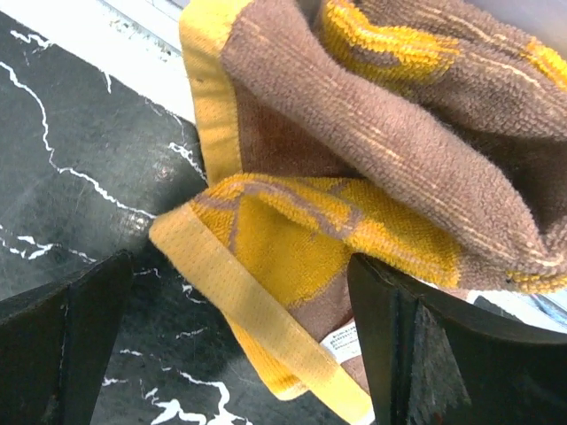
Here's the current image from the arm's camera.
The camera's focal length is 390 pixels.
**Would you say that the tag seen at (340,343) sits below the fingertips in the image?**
yes

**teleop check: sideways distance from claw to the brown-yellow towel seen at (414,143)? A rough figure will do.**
right by 2 in

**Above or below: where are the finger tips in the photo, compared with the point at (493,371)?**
above

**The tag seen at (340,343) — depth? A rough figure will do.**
~6 in

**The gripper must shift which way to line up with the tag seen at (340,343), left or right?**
right

